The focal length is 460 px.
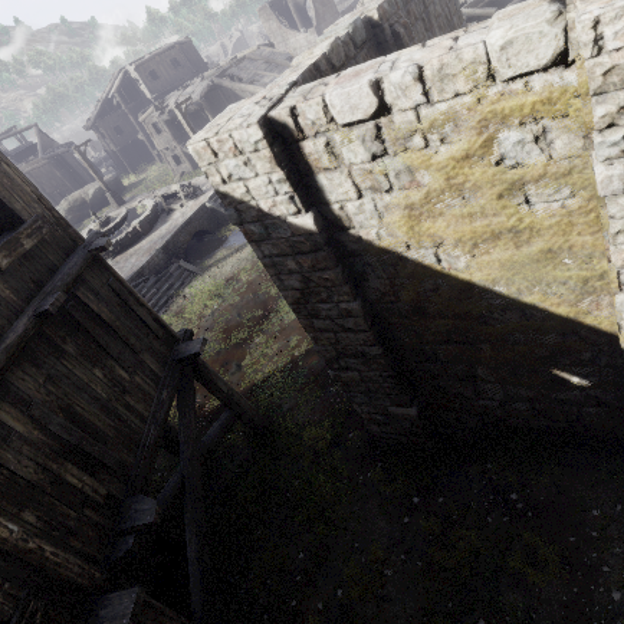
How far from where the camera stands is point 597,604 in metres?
6.34

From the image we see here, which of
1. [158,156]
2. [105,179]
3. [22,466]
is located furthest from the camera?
[158,156]

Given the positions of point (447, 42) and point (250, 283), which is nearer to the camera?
point (447, 42)

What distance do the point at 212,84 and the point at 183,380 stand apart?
28.8m

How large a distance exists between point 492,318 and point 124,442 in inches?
238

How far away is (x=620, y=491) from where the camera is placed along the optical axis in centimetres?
702

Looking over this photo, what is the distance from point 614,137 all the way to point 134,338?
8.10 metres

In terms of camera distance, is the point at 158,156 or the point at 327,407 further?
the point at 158,156

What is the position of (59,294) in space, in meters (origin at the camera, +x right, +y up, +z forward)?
(-3.78, 0.32, 7.18)

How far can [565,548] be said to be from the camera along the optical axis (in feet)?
23.0

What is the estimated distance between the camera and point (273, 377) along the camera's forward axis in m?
14.7

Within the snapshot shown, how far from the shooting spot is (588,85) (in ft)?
11.8

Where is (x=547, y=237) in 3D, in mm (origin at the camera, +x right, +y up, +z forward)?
(2742, 874, 5138)

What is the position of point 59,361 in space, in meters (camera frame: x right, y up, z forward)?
(-3.73, -0.68, 7.22)

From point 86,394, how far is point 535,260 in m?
6.75

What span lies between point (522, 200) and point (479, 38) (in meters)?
1.81

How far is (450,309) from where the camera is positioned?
21.7 ft

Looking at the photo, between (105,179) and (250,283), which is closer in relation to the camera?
(250,283)

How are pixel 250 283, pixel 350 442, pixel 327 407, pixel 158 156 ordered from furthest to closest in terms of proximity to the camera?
pixel 158 156
pixel 250 283
pixel 327 407
pixel 350 442

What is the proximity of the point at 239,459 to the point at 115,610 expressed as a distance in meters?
6.39

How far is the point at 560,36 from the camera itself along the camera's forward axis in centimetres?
364

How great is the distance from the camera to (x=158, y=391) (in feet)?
29.7

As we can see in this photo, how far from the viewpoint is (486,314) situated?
647cm
